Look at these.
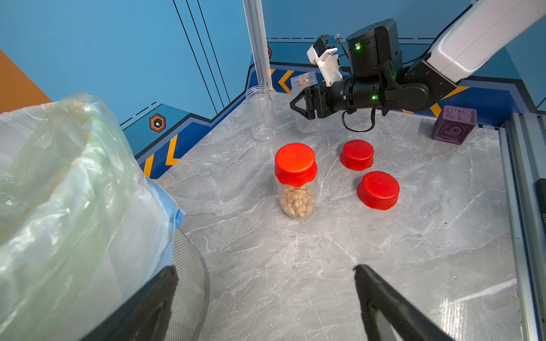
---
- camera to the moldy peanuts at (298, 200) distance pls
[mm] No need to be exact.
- Somewhere near 340 millimeters.
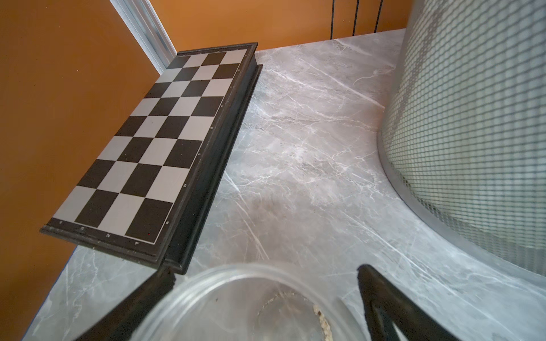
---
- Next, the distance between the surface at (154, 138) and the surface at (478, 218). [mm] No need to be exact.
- approx 302 millimeters
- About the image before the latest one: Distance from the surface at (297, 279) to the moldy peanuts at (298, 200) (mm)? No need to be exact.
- Somewhere around 121 millimeters.
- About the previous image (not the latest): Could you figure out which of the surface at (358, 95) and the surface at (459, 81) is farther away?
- The surface at (358, 95).
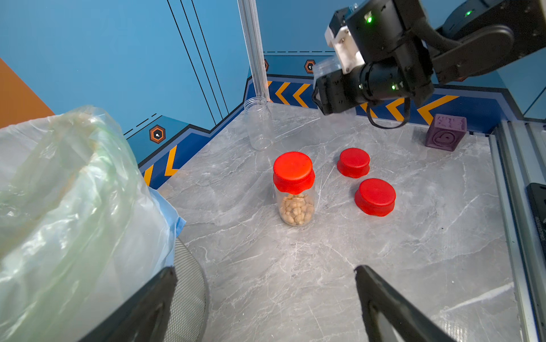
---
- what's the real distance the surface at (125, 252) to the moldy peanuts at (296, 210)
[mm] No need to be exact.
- I'd say 257 millimeters.
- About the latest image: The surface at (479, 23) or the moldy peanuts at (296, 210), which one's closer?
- The surface at (479, 23) is closest.
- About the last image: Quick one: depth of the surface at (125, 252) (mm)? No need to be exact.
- Approximately 156 millimeters.
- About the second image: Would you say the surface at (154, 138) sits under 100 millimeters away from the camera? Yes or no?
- no
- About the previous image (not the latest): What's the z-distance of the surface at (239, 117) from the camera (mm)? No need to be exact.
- Roughly 272 millimeters from the viewpoint.
